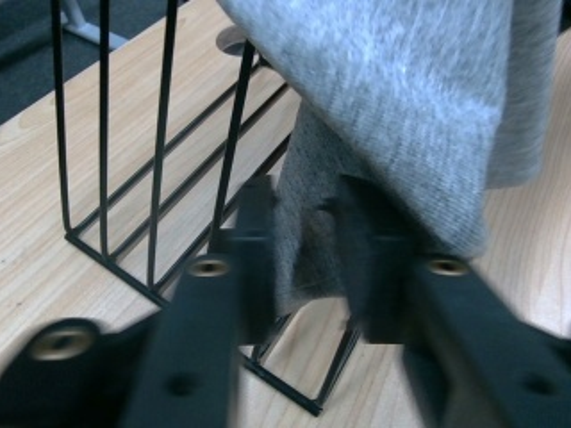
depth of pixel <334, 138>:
4.0in
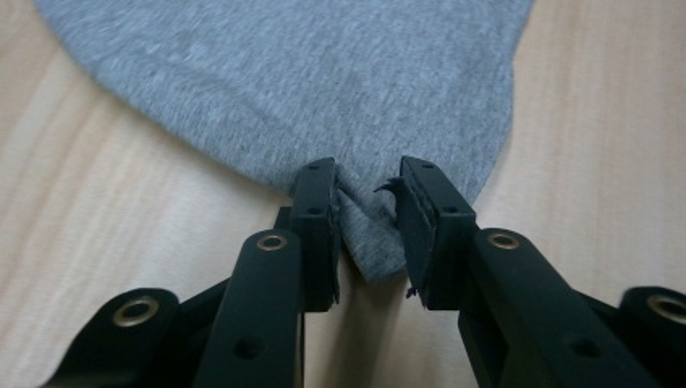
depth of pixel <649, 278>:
4.5in
